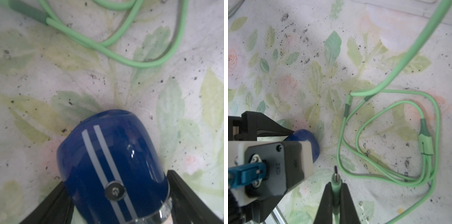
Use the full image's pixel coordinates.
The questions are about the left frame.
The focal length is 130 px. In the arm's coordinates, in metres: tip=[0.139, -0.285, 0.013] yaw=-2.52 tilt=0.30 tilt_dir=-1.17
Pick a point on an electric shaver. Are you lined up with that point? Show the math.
Electric shaver: pixel (112, 166)
Spot straight below the gripper: (123, 178)
Offset right in the image ~ -0.007 m
Offset up in the image ~ 0.027 m
Image right, in the arm's axes = (cos(yaw), sin(yaw)) = (cos(-2.52), sin(-2.52)) = (-0.813, -0.582)
Image up, in the arm's axes = (-sin(yaw), cos(yaw)) = (0.582, -0.813)
Move = offset right * image right + offset up * image up = -0.007 * (-0.813, -0.582) + 0.027 * (0.582, -0.813) = (0.021, -0.018) m
Target = tip + move = (0.139, -0.285) + (0.021, -0.018) = (0.160, -0.303) m
Distance to move = sqrt(0.021**2 + (-0.018)**2) = 0.028 m
Lined up (within 0.02 m)? 0.028 >= 0.02, so no
